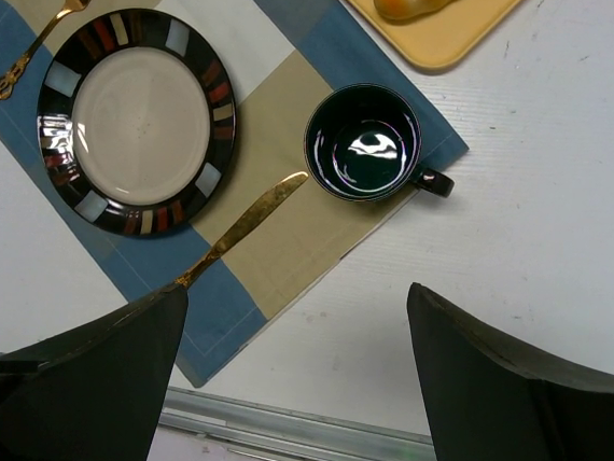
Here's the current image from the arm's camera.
> Measure the straight-line distance from the cup located at x=363, y=141 to the spot at x=550, y=375. Answer in centimetres. Round it. Don't guess: give 'unknown' if it isn't shown.
34
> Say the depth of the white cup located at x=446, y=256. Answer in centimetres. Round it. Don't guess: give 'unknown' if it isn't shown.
unknown
